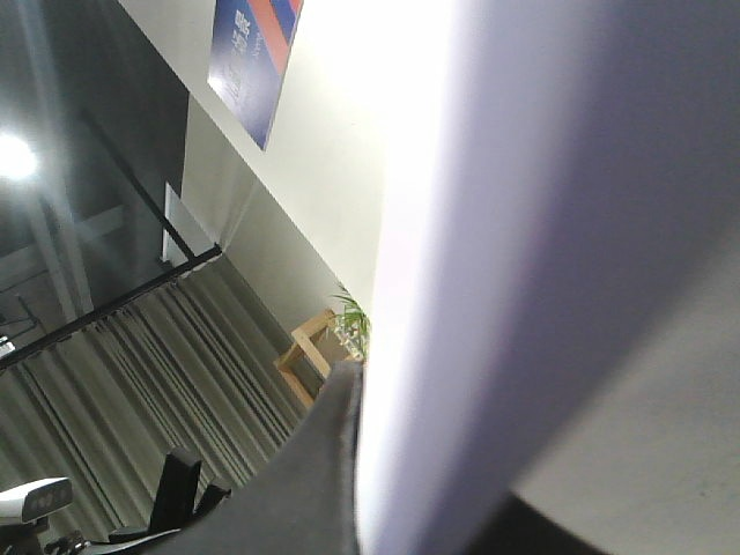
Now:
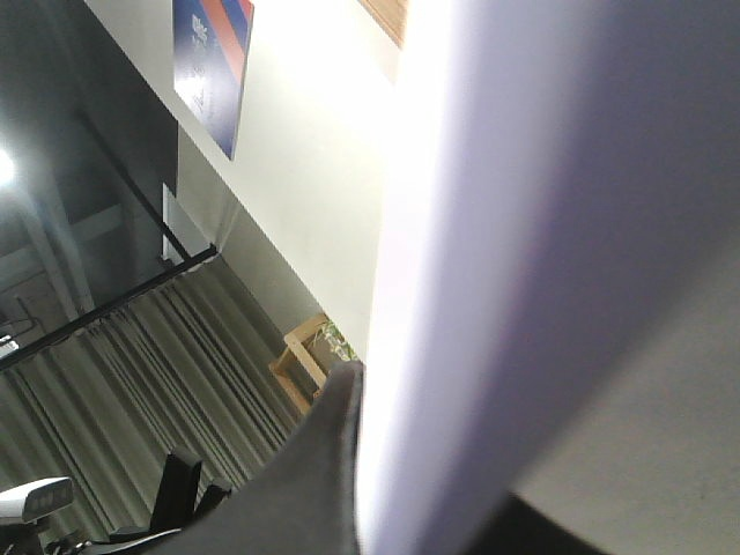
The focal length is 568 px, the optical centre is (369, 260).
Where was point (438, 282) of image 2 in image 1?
moved
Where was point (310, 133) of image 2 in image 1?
[351, 120]
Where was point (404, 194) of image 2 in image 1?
moved
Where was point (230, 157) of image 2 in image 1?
[263, 148]
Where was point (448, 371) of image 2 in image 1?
moved
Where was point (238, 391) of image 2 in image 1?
[243, 388]
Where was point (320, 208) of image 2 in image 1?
[355, 193]
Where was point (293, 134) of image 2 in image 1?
[332, 122]
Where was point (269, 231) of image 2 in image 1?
[298, 219]
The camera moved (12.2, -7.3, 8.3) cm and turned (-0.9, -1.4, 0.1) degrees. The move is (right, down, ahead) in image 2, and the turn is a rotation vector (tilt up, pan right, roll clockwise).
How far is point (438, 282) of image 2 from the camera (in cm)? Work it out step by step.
Same point in image 1: it moved, so can't triangulate
Depth by eye: about 7.8 cm
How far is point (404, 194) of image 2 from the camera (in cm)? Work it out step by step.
Same point in image 1: it moved, so can't triangulate
Depth by eye: about 8.6 cm
